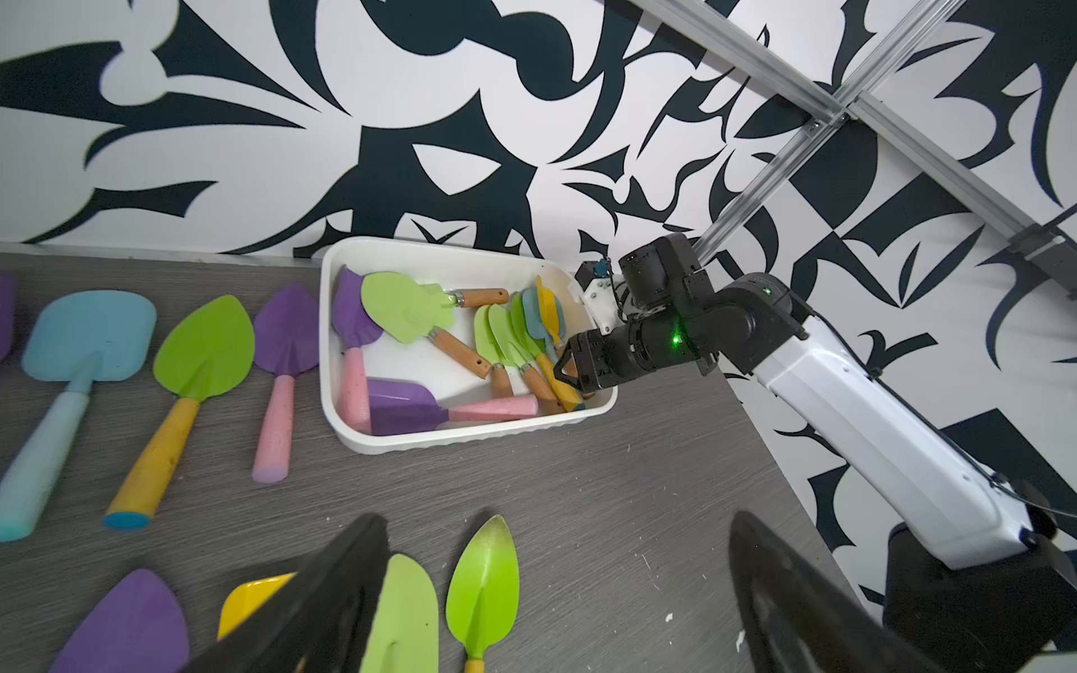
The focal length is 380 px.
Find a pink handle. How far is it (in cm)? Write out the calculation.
Position in the image: (274, 442)
Edges: (267, 483), (291, 376)
Size in the image = √((291 - 267)² + (483 - 376)²) = 110 px
Actual size ≈ 10.1 cm
Depth = focal length × actual size / size in the image = 380 × 10.1 / 110 = 34.9 cm
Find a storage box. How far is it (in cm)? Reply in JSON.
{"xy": [454, 267], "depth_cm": 53.7}
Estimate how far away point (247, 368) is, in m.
0.383
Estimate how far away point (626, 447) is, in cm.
55.9
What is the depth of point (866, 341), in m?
0.639
